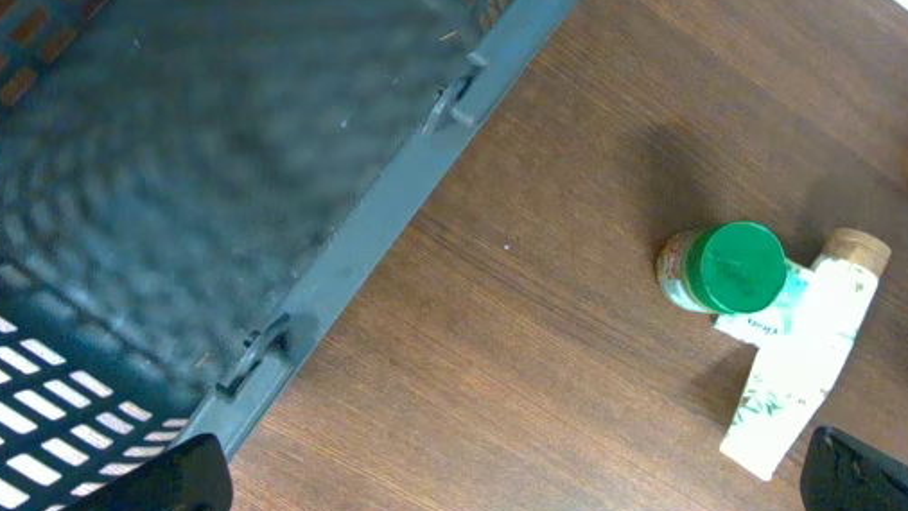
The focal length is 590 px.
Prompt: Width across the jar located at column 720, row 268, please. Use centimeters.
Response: Close to 6.0 centimeters.

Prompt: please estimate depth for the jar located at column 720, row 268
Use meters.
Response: The depth is 0.405 meters.

